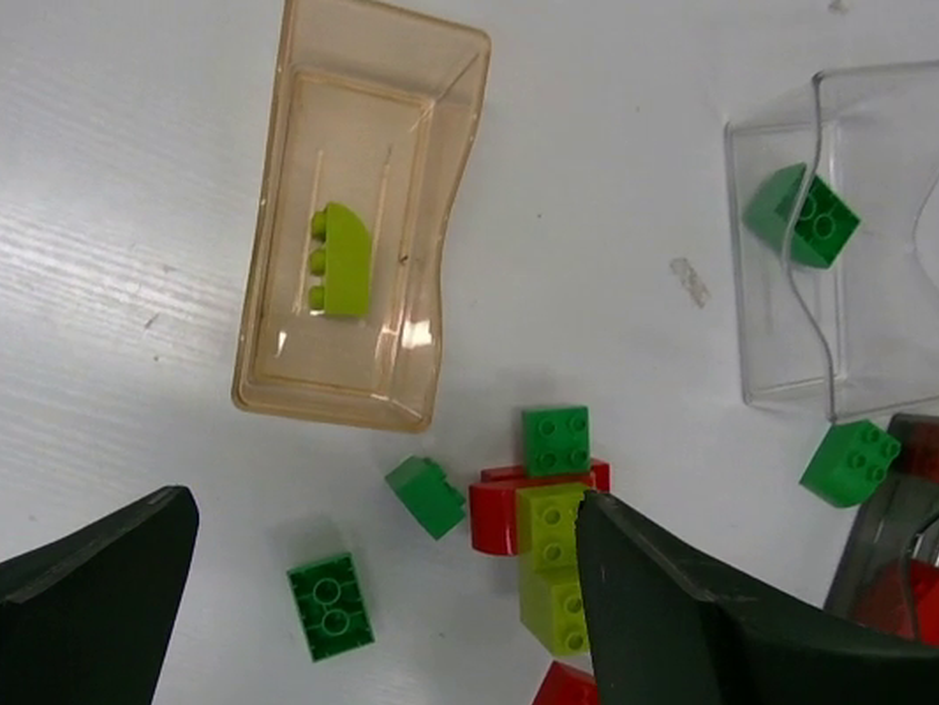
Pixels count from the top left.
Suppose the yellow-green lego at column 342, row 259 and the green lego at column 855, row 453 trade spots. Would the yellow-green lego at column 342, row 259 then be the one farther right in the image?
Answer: yes
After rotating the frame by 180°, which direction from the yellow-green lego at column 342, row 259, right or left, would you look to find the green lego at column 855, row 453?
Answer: left
